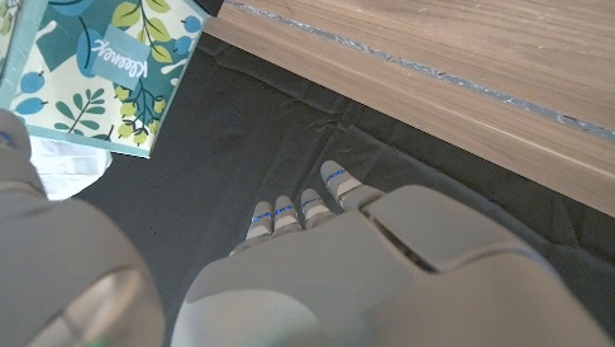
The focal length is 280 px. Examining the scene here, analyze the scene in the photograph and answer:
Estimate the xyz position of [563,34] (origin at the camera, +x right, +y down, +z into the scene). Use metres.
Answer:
(0.155, -0.079, 0.193)

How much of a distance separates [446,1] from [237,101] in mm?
585

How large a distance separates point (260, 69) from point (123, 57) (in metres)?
0.56

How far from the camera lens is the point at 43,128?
15.6 cm

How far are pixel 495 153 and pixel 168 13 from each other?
486mm

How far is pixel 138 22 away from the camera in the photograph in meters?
0.18

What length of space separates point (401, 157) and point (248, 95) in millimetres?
391

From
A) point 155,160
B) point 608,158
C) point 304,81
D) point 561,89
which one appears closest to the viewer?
point 561,89

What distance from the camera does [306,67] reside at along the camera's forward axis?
0.57 metres

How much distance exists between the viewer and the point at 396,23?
0.880 feet

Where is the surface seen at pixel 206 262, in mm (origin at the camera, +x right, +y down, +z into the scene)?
(-258, 208, 699)

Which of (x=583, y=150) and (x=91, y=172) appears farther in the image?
(x=583, y=150)

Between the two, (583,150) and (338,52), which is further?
(338,52)

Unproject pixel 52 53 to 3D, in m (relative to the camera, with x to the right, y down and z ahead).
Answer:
(-0.146, -0.063, 0.144)

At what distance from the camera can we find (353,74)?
18.08 inches

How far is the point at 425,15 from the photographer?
0.24 meters

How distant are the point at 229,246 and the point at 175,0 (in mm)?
573

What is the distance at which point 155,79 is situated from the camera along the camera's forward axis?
0.670 ft

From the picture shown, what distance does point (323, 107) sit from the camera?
0.64 m

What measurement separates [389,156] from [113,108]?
1.643ft

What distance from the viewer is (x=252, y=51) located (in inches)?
27.14

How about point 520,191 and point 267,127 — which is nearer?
point 520,191

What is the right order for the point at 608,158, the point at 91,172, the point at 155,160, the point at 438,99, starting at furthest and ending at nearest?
1. the point at 155,160
2. the point at 438,99
3. the point at 608,158
4. the point at 91,172
